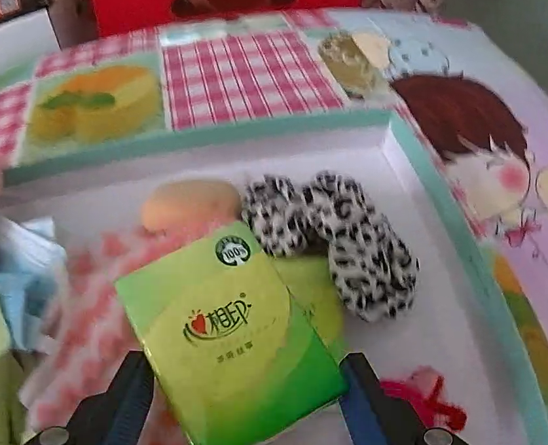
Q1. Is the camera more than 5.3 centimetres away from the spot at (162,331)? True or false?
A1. True

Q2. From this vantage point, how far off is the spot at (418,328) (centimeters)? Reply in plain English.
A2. The camera depth at the spot at (418,328) is 17.9 centimetres.

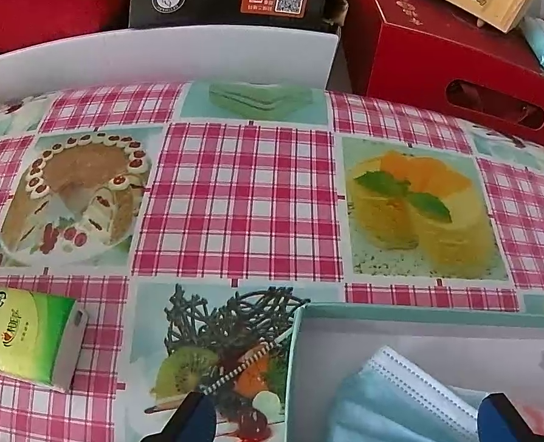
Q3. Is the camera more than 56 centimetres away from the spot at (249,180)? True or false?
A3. False

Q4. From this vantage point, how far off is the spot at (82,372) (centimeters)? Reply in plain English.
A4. The camera depth at the spot at (82,372) is 17.0 centimetres.

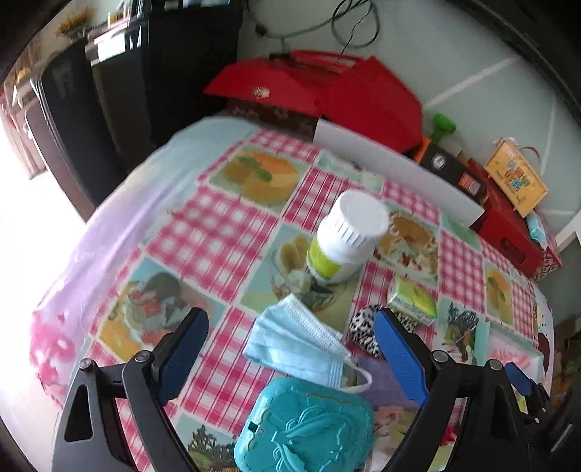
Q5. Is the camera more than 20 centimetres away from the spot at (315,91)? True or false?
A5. True

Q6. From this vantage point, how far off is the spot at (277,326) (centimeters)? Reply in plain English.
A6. The camera depth at the spot at (277,326) is 19.6 centimetres.

